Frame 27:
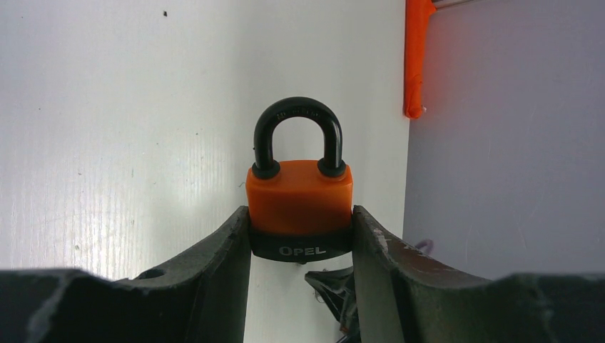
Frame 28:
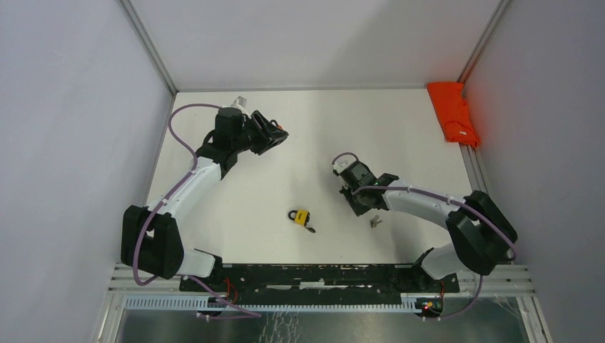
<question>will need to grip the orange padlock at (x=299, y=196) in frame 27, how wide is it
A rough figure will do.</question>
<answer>Approx. 4 centimetres</answer>
